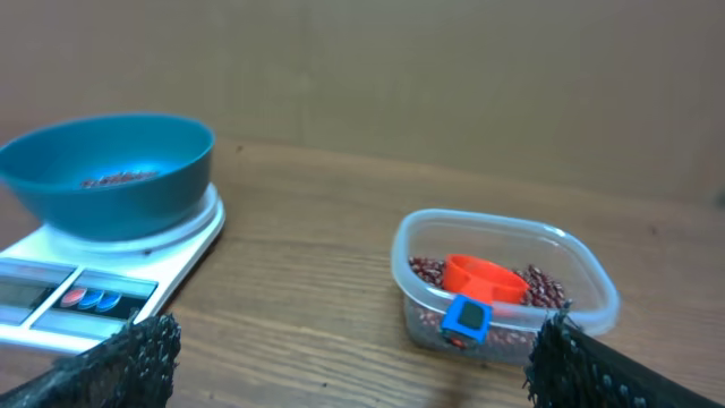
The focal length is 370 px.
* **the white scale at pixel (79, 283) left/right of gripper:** Left.
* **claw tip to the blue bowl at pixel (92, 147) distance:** 40.8 centimetres.
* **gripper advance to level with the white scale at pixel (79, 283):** 16.5 centimetres.
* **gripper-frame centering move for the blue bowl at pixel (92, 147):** 28.0 centimetres to the left / 3.5 centimetres down.
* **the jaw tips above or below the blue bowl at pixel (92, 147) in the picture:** Below.
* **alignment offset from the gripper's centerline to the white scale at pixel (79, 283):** 22.6 centimetres to the left / 11.0 centimetres down.
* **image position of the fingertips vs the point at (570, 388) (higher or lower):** Higher.
